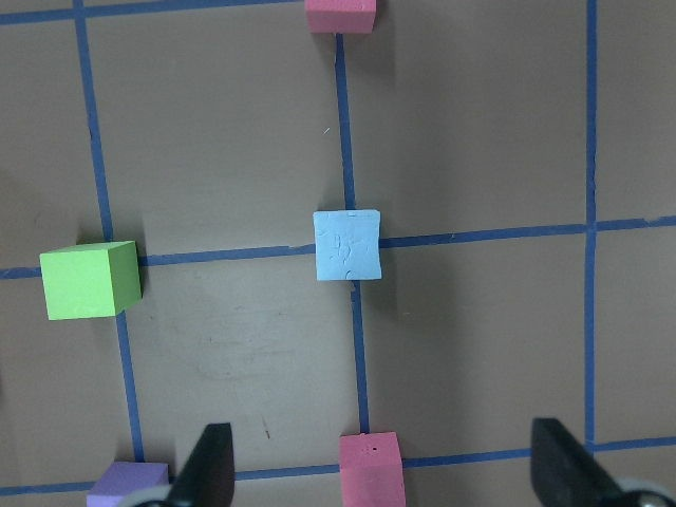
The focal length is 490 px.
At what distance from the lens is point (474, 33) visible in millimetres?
464

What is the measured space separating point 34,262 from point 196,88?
0.780 ft

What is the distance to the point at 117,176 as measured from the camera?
18.79 inches

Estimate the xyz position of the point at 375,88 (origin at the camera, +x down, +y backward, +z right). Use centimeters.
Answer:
(-16.0, -46.9, 3.3)

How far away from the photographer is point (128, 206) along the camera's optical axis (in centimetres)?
48.1

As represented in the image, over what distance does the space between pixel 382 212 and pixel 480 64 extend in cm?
16.8

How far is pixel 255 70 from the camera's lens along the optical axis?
465mm

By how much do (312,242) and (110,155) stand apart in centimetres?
21.2

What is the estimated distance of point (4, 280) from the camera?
48.9 centimetres

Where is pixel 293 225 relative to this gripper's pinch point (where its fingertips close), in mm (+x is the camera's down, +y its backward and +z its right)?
(-87, -326, -60)

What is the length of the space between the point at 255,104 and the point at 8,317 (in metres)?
0.329

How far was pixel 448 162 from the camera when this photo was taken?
1.575 feet

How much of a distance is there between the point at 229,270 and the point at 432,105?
10.12 inches

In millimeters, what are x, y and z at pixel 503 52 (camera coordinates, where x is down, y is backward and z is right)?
(-194, -467, 155)

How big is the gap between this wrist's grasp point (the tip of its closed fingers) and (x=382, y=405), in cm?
36.9

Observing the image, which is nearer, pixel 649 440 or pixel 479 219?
pixel 479 219

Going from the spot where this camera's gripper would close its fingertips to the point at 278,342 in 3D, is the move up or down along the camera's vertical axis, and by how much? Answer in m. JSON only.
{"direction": "down", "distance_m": 0.032}

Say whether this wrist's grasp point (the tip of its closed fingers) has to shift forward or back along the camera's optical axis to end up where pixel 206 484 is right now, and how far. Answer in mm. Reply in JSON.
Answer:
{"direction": "back", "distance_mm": 42}

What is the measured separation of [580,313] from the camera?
1.653 feet

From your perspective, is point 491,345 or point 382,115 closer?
point 382,115

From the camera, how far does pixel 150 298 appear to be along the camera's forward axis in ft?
1.622

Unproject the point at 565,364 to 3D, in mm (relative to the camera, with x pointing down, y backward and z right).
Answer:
(114, -511, 235)

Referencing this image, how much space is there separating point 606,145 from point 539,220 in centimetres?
9.7

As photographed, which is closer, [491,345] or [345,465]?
[345,465]

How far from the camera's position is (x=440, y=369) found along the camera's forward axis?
510 mm
